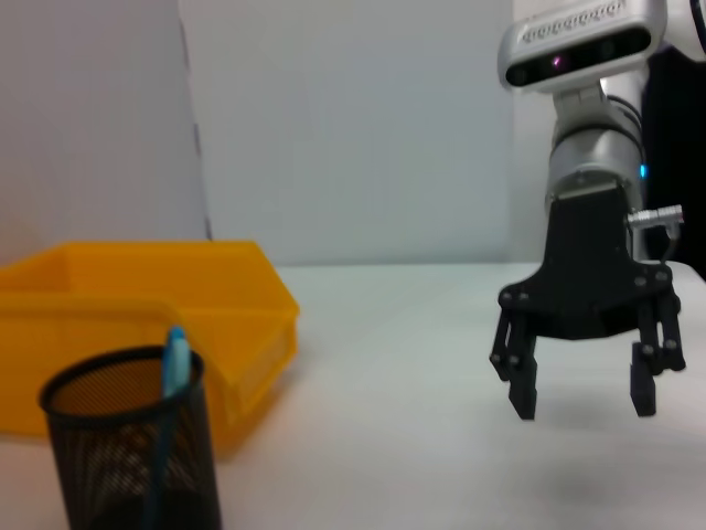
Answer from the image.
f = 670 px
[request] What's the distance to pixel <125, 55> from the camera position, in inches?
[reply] 29 in
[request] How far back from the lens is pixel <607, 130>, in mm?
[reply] 441 mm
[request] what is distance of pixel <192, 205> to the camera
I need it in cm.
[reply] 91 cm
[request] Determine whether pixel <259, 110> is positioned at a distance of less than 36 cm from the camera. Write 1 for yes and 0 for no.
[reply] 0
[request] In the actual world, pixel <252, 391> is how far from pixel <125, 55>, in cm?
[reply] 45 cm
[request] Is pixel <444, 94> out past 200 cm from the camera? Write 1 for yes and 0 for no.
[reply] 0
